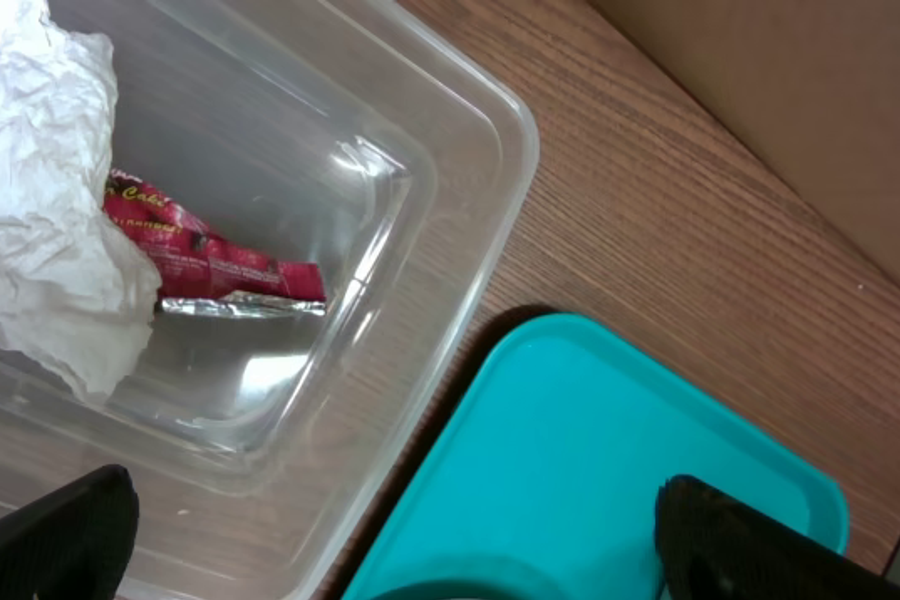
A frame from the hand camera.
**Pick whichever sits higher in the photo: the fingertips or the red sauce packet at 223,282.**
the red sauce packet at 223,282

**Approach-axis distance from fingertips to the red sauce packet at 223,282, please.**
12.8 cm

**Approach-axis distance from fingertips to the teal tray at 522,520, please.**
15.3 cm

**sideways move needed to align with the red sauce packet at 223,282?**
7.0 cm left

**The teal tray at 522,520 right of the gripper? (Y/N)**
Y

